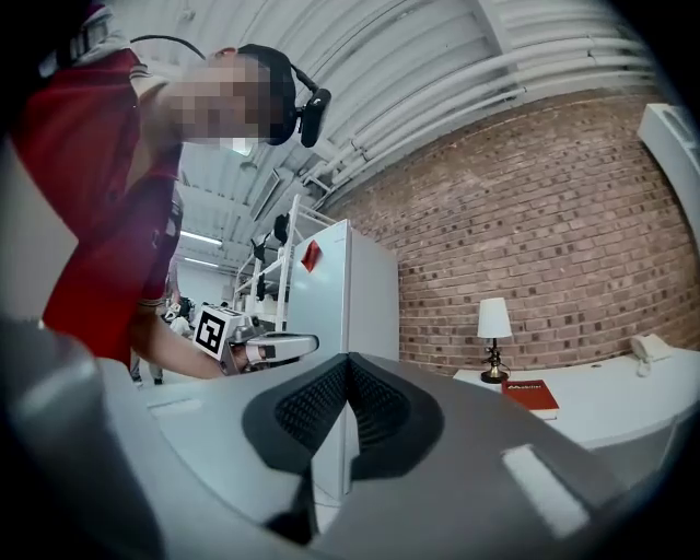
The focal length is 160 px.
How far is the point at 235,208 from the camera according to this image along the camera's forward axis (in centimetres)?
264.7

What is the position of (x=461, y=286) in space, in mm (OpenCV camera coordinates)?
(662, 58, 890)

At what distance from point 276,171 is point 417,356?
94.52 inches

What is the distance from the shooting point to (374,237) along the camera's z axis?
4.845 ft

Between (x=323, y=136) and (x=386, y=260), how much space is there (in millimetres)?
1619

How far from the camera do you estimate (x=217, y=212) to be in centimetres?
275.9

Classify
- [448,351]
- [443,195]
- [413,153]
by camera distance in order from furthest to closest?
[413,153]
[443,195]
[448,351]

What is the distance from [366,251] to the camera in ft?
2.961

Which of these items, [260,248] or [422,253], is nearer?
[422,253]

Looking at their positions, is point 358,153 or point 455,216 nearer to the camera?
point 455,216

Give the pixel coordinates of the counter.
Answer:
[623, 399]

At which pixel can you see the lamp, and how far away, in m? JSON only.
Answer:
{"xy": [493, 325], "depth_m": 0.581}

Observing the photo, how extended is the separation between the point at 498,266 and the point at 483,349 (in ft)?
1.532

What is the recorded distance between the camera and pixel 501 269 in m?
0.732

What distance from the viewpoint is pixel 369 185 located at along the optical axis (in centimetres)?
168.3

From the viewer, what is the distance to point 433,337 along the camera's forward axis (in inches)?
37.20

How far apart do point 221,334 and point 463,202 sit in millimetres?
1340

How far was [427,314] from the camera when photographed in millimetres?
1010

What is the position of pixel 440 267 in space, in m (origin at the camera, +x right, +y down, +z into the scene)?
(0.583, -0.059, 1.005)
